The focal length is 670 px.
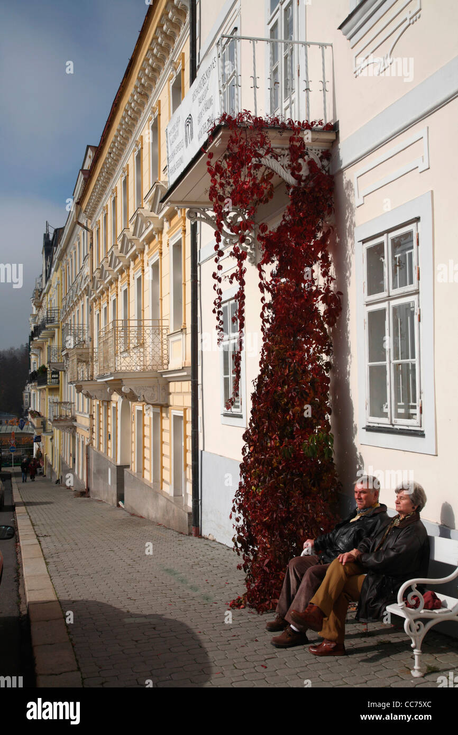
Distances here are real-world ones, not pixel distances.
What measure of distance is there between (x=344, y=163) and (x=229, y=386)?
4.73 metres

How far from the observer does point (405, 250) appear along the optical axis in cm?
559

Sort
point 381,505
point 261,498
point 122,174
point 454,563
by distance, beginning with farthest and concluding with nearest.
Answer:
point 122,174
point 261,498
point 381,505
point 454,563

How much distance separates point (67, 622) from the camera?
6.44 meters

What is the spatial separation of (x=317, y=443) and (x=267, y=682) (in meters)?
2.34

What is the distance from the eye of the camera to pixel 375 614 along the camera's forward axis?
15.2ft

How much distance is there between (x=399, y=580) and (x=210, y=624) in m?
2.16

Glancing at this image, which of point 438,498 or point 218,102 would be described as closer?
point 438,498

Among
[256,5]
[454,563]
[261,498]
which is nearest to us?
[454,563]

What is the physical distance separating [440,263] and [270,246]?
2191 millimetres

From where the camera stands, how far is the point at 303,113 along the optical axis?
7.41 meters

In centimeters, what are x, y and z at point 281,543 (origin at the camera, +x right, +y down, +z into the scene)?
(50, 167, 632)

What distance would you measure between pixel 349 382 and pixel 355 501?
1142 millimetres

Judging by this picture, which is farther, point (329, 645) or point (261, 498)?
point (261, 498)

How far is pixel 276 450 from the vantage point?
638 centimetres

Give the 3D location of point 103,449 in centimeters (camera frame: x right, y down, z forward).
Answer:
(-481, 315, 2552)

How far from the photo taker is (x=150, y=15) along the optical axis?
46.0ft

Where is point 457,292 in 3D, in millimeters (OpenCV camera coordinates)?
(1654, -546, 4832)

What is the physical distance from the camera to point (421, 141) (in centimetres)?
530

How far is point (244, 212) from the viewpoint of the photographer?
316 inches

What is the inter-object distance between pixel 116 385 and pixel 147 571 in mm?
7132

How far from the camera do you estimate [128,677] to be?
4.87 m

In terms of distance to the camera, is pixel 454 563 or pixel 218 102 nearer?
pixel 454 563
